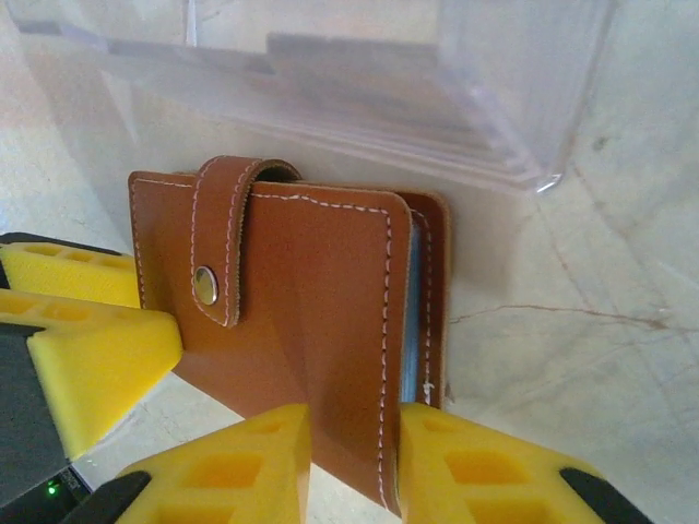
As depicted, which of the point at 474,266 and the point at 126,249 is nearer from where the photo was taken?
the point at 474,266

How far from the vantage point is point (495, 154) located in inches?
3.15

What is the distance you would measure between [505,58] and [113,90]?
14.9cm

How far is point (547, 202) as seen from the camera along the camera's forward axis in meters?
0.077

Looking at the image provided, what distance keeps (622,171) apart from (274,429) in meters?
0.073

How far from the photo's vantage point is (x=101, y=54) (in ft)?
0.527

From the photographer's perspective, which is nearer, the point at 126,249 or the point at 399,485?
the point at 399,485

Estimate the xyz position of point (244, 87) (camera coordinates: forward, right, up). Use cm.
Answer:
(11.7, -2.7, 4.8)

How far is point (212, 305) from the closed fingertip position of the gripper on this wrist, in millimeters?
43

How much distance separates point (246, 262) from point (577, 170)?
71 mm

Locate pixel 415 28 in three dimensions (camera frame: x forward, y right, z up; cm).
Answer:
(8.3, 1.4, 4.6)

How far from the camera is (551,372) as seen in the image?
0.278 feet

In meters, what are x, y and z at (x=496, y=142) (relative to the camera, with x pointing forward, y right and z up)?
(0.079, 0.028, 0.023)

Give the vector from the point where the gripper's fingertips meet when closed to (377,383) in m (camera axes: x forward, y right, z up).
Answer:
(-0.009, 0.005, 0.012)

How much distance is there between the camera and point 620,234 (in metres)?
0.071

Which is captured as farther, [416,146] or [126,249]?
[126,249]

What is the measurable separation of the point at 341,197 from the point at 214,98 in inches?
2.76

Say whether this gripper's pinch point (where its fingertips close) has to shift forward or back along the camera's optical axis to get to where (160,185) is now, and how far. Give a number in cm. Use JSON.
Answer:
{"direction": "forward", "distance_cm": 3.0}

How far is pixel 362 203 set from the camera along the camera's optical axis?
7.8 centimetres

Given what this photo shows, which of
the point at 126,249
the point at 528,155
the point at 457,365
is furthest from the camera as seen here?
the point at 126,249

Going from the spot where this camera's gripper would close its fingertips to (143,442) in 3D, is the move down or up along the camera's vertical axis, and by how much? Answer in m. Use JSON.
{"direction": "down", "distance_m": 0.070}

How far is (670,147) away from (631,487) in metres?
0.063

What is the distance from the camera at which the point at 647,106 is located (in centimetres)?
6.4

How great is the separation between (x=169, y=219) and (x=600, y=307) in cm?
10.8

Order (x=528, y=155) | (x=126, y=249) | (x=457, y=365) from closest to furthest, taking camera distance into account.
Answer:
1. (x=528, y=155)
2. (x=457, y=365)
3. (x=126, y=249)

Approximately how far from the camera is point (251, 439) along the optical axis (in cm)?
7.3

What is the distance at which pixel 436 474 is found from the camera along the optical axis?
6.2 cm
